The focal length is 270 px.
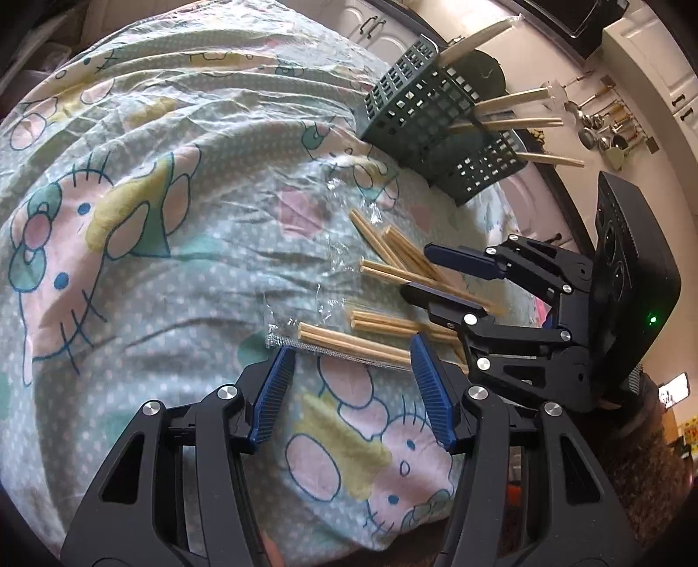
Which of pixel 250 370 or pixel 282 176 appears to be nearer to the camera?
pixel 250 370

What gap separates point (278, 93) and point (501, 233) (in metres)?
0.362

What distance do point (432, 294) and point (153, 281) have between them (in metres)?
0.147

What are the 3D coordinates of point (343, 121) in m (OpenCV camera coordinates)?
(-0.005, -0.152, 0.231)

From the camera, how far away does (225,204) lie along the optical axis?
0.406 feet

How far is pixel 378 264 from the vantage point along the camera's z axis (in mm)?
168

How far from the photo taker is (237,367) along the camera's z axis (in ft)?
0.327

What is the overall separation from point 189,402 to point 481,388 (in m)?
0.106

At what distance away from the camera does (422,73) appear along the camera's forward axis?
0.560 feet

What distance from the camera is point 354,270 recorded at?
16.1cm

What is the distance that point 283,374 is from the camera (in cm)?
10.2

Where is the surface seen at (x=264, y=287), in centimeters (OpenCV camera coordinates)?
(-3.9, 0.4, 12.1)

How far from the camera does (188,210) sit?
0.110 metres

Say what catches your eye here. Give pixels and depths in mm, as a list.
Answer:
- tablecloth [152,262]: 92 mm
- green basket [432,127]: 224 mm

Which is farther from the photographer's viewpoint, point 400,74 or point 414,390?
point 400,74

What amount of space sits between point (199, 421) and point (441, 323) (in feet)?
0.439

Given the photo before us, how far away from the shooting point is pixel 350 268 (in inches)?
6.29

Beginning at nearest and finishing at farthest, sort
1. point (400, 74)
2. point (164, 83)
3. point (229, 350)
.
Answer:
point (229, 350)
point (164, 83)
point (400, 74)
